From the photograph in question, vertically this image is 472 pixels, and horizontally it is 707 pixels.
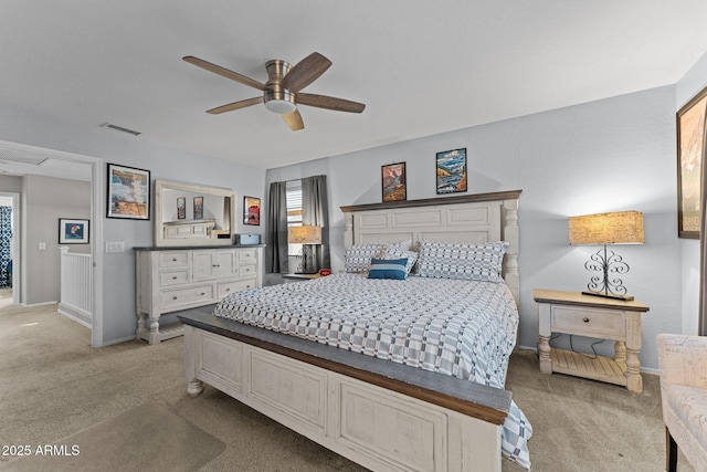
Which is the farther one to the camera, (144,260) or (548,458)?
(144,260)

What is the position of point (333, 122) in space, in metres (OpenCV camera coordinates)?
(-0.22, -1.25, 3.25)

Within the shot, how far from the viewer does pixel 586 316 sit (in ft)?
7.83

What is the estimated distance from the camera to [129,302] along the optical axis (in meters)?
3.60

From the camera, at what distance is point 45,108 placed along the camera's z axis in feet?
9.29

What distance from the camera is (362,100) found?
2.72m

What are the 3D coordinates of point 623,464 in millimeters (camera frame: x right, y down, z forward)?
(1394, 1180, 1524)

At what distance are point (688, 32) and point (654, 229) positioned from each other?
1508 millimetres

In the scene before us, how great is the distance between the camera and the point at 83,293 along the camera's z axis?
426cm

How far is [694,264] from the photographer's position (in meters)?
2.26

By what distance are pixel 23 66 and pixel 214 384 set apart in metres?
2.68

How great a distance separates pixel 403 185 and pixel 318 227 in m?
1.39

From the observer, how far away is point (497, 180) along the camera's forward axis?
3297 millimetres

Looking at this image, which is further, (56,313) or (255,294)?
(56,313)

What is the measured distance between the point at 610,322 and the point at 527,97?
6.66 feet

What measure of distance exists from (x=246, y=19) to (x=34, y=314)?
19.5 feet

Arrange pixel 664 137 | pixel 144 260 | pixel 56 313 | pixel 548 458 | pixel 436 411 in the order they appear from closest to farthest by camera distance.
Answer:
pixel 436 411 → pixel 548 458 → pixel 664 137 → pixel 144 260 → pixel 56 313

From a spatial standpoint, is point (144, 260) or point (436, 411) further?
point (144, 260)

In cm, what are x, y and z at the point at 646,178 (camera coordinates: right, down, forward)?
(260, -51, 262)

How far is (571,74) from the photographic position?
7.67 ft

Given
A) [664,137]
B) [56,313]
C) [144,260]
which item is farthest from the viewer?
[56,313]

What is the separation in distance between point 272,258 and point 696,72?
5.21 m

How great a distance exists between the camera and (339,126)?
11.1 feet
